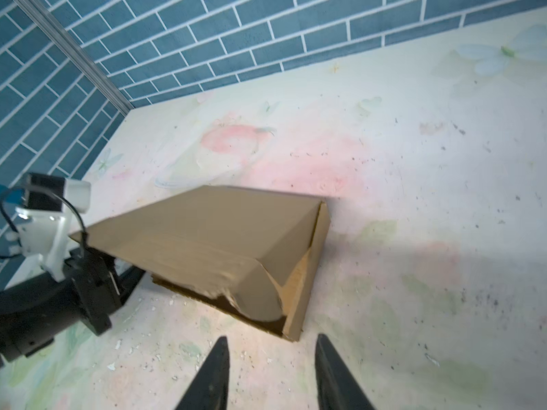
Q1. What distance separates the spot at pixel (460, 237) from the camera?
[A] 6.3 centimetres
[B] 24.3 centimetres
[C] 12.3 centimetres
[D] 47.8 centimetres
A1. B

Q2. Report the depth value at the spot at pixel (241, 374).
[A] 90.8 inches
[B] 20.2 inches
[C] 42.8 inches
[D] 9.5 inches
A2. D

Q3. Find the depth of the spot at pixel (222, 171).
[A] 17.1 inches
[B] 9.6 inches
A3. A

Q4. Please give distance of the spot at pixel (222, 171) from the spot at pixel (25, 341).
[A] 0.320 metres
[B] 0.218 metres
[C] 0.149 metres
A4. A

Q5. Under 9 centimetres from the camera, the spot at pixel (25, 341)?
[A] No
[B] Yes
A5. A

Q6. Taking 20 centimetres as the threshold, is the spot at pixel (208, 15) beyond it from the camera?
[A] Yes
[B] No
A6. A

